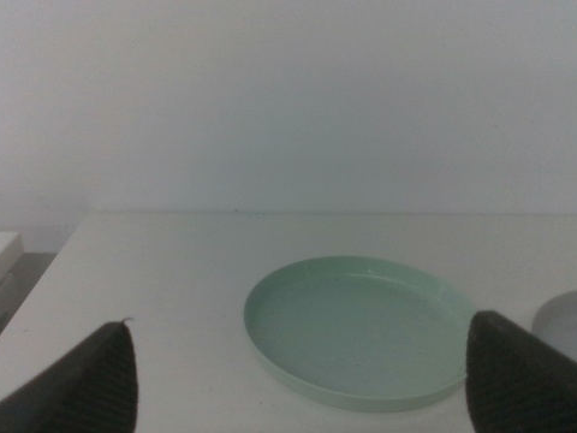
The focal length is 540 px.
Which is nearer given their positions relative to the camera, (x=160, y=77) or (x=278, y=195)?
(x=160, y=77)

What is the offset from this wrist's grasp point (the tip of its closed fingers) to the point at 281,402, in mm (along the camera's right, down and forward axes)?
(-7, 94, 247)

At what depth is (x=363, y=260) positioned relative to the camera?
51.1 cm

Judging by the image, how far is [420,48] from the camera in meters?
0.57

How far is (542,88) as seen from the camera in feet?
1.94

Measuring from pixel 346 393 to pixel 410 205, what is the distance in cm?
34.0

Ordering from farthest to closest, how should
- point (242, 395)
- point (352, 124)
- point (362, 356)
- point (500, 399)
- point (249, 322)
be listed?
point (352, 124)
point (249, 322)
point (362, 356)
point (242, 395)
point (500, 399)

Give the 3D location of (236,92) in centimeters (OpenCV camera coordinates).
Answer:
(-5.6, -13.4, 58.5)

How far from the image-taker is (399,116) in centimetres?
60.0

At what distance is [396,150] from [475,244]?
0.13 metres

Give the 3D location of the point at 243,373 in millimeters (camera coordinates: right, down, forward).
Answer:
(-32, 113, 391)

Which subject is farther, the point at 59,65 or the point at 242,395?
the point at 59,65

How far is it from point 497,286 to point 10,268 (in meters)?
0.48

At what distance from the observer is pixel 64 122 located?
0.59 m

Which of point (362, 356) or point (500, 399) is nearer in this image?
point (500, 399)

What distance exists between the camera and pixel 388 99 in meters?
0.59

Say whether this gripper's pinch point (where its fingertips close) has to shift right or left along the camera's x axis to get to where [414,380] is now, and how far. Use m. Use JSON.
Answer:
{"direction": "right", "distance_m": 0.086}

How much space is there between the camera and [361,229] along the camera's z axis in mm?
613

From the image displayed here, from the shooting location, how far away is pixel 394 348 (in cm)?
41.8

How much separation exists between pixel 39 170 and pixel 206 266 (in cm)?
24.4

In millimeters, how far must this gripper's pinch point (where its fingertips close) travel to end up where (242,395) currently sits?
270

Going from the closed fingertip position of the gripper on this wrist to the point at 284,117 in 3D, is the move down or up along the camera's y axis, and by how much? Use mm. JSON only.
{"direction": "up", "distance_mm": 140}

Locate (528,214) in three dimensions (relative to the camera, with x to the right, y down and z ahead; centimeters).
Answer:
(28.7, -0.2, 65.7)

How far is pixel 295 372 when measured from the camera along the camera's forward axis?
0.39 m

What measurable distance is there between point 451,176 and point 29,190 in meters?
0.49

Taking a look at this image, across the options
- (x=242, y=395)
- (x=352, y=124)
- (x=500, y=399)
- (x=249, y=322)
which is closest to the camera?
(x=500, y=399)

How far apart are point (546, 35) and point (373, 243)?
27.8cm
